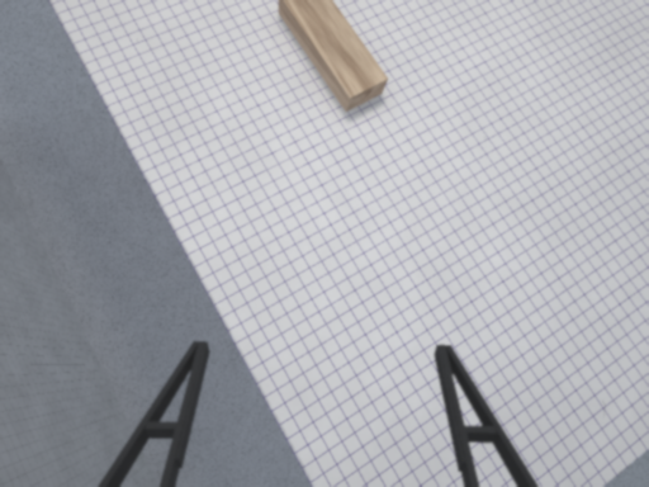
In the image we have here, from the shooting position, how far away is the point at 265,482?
1.081 metres

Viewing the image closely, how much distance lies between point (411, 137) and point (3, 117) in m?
1.325

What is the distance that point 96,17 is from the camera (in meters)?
0.337

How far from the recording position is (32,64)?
128.5 cm

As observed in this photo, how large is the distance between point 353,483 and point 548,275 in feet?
0.639

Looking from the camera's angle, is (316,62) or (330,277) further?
(316,62)

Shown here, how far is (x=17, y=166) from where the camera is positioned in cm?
120.6

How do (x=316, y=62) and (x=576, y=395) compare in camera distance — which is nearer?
(x=576, y=395)

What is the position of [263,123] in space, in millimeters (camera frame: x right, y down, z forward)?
(-45, -87, 330)

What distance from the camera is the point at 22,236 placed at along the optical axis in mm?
1061

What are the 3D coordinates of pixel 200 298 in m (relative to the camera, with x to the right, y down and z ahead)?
(-0.319, 0.142, 1.172)

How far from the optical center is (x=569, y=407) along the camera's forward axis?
303 millimetres

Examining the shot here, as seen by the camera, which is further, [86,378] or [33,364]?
[86,378]

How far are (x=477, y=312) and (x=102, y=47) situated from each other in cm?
32.9

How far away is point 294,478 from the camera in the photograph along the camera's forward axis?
1.090 metres

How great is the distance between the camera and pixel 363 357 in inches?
11.65

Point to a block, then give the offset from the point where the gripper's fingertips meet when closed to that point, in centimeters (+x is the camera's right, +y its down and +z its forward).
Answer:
[335, 50], offset (0.8, -16.9, 20.6)

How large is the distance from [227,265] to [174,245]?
0.958 meters
